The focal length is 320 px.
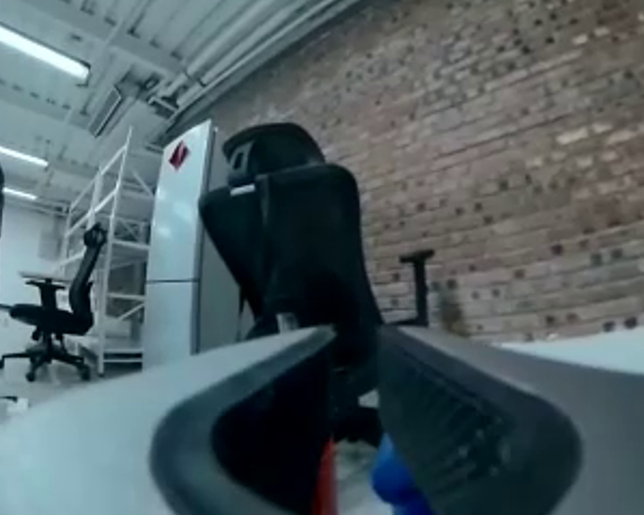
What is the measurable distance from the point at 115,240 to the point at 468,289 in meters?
2.332

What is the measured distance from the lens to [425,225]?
1335mm

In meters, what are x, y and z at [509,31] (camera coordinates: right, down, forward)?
(0.838, -0.966, 1.071)

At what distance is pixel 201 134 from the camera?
1.546 m

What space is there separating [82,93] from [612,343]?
183.78 inches

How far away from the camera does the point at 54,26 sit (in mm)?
1961

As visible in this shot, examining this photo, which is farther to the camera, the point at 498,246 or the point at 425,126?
the point at 425,126

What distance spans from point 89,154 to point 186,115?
214.9 cm

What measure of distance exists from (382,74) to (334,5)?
0.774 m

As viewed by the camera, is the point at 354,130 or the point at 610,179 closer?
the point at 610,179

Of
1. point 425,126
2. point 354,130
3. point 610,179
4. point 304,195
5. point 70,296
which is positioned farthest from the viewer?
point 70,296

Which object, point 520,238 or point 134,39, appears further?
point 134,39

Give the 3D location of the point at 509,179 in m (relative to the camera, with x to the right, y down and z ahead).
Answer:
(0.716, -0.271, 1.105)

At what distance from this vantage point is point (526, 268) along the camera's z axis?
1062mm

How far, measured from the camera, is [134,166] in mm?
2571

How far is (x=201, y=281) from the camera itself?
1422 mm

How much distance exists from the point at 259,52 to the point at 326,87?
799mm

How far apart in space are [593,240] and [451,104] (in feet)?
2.658

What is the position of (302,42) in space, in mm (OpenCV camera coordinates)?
(-161, -1524, 1989)

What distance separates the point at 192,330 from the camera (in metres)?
1.384

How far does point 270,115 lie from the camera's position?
6.919 ft

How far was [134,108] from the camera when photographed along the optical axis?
2.925 m

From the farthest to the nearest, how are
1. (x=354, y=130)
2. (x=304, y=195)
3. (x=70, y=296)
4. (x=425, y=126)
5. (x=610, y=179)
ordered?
(x=70, y=296)
(x=354, y=130)
(x=425, y=126)
(x=610, y=179)
(x=304, y=195)
